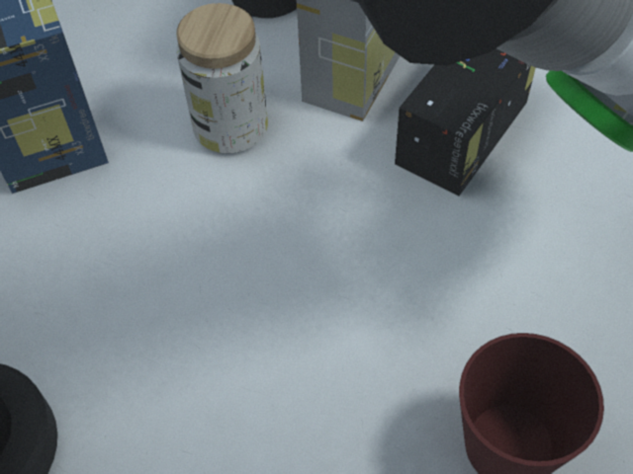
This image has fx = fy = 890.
Query: Find the distance between the cup at (527, 405) and the camera.
[1] 25.2 inches
[2] 11.7 inches
Result: 1
Query: Judging from the image, how far is the cup at (527, 405) from the spot at (574, 443)?
[1] 6.6 inches
[2] 2.5 inches
[3] 4.1 inches
[4] 10.7 inches
Result: 2
Query: How far is it from the spot at (61, 278) over to the box at (460, 117)?
[1] 28.8 inches
[2] 6.5 inches
[3] 13.7 inches
Result: 3
Query: Looking at this photo, what's the depth of the spot at (580, 348)?
[1] 26.6 inches
[2] 50.0 inches
[3] 93.6 inches
[4] 175.5 inches
Result: 1
Query: Report the point-to-point distance between the jar at (223, 77) and the spot at (580, 348).
[1] 13.7 inches
[2] 7.3 inches
Result: 1
Query: What is the distance between the camera and the jar at (223, 77)?
[1] 13.2 inches
[2] 27.7 inches
Result: 2
Query: The spot at (61, 278) or the spot at (574, 443), which one's closer?
[1] the spot at (61, 278)
[2] the spot at (574, 443)
Result: 2
